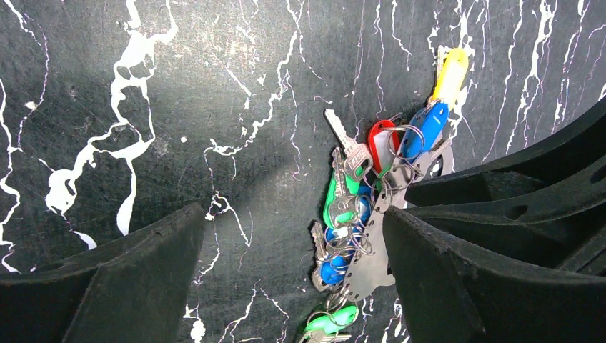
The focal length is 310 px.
### Which side of the silver key at pixel (x=359, y=155), left or right in the camera view, faces away from the yellow tag at pixel (x=451, y=78)?
left

### In the image, which direction should the yellow tag at pixel (x=451, y=78) be nudged to increase its distance from the silver key at pixel (x=359, y=155), left or right?
right

### After rotating the image 180 degrees, would the yellow tag at pixel (x=451, y=78) be shown lower than the silver key at pixel (x=359, y=155)?
yes

